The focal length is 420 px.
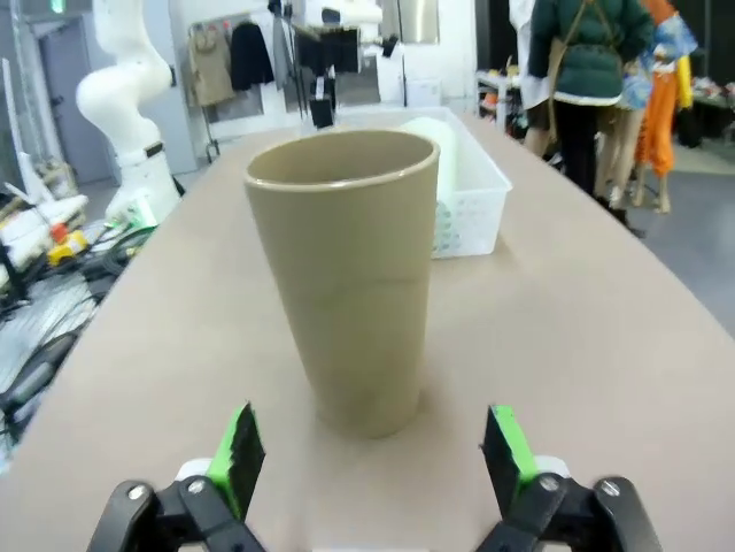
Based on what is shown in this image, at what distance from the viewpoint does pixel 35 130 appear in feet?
8.44

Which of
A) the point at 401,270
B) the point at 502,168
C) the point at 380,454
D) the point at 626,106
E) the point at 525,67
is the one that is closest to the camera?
the point at 401,270

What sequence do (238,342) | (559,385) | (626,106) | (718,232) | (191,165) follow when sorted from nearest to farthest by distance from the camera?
(559,385) < (238,342) < (626,106) < (718,232) < (191,165)

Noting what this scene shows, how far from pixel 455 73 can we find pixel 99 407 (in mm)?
4084

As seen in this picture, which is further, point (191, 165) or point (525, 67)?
point (191, 165)

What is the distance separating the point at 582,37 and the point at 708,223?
68.78 inches

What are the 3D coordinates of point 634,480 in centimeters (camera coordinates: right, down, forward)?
(15.1, 11.0, 18.8)

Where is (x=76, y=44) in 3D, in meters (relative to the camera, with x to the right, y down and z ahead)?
(-3.182, -2.617, 3.099)

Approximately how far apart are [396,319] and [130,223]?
2.778 ft

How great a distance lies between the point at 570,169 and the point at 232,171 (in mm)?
1715

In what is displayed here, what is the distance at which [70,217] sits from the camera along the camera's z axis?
1003mm

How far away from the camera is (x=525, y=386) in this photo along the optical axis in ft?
0.85

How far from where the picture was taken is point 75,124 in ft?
11.93

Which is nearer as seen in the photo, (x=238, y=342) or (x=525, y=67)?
(x=238, y=342)

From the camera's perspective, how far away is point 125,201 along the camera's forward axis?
80.2cm

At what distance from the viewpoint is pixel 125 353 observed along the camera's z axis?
0.32 meters

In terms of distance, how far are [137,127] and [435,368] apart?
795 mm

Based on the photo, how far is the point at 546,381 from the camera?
0.26m

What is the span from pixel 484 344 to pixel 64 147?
536.6 centimetres

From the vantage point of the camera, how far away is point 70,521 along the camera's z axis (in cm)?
18.3

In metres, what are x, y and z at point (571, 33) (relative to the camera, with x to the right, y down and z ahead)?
(0.858, -1.092, 1.416)

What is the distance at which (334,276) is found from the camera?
0.16 metres

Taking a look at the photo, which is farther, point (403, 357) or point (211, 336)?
point (211, 336)
